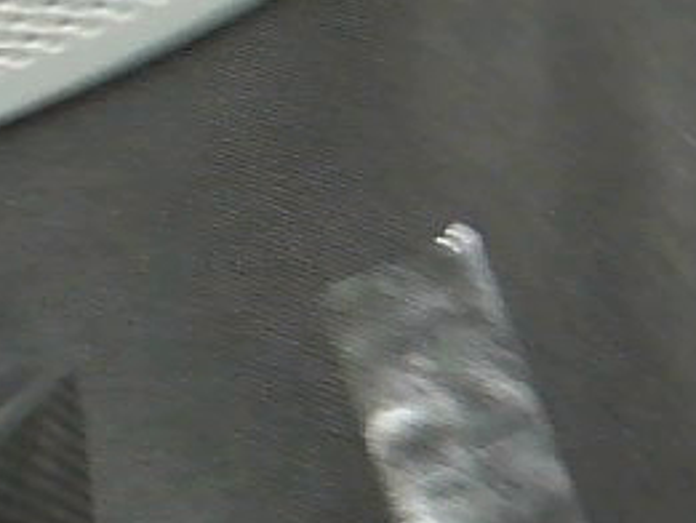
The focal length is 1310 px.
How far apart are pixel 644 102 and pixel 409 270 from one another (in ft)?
0.279

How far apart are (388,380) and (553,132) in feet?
0.284

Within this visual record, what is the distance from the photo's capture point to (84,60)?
1.308 ft

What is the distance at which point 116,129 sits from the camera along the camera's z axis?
407mm

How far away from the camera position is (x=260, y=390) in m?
0.368

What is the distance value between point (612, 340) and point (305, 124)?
113mm

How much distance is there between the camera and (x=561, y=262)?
0.365 meters

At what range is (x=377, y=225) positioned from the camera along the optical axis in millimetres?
379

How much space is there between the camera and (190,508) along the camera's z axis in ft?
1.179

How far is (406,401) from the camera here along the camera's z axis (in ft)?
1.175

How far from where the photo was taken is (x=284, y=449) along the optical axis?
36.0 centimetres

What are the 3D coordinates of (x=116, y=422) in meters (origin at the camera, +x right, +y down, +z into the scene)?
(-0.061, 0.042, 0.372)

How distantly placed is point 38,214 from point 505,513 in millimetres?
162

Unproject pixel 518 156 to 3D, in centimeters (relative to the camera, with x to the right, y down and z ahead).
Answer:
(4.9, -3.0, 37.9)

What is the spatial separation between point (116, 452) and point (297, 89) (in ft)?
0.378

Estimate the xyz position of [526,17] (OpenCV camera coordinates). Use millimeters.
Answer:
(54, -75, 397)

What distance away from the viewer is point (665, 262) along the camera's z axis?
0.359m

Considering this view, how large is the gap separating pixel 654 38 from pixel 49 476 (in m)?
0.305
